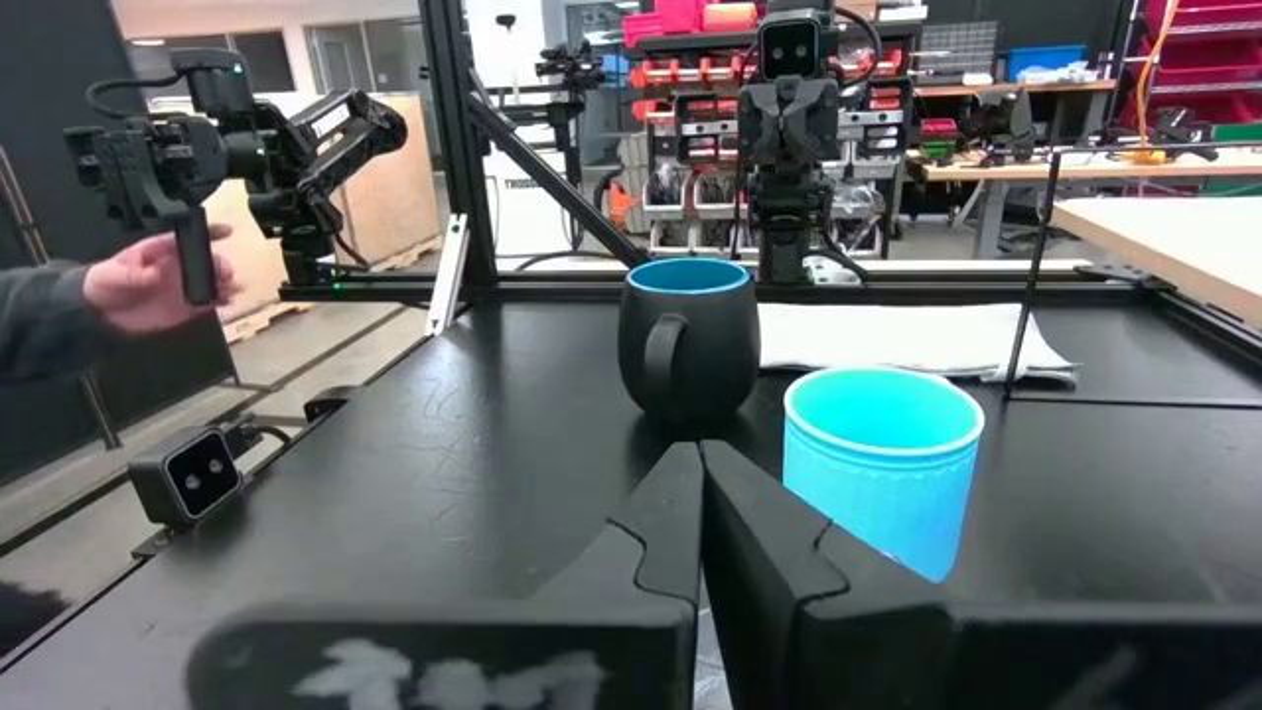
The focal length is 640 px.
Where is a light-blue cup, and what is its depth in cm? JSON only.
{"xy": [882, 425], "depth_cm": 33.0}
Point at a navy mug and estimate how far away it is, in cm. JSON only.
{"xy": [691, 342], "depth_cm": 42.2}
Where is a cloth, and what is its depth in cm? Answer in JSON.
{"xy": [949, 342], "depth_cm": 56.6}
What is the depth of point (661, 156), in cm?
238.4
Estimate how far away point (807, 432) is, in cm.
27.9
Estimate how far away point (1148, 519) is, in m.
0.348
